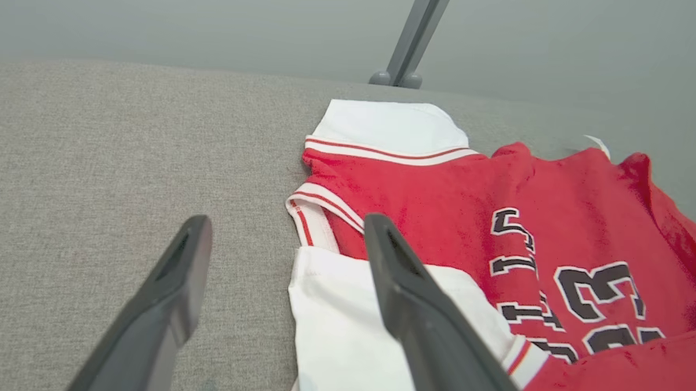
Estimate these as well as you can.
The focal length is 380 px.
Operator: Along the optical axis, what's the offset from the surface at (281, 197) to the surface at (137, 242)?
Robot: approximately -5.6 cm
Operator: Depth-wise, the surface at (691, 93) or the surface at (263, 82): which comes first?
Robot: the surface at (263, 82)
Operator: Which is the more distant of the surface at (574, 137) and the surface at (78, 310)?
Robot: the surface at (574, 137)
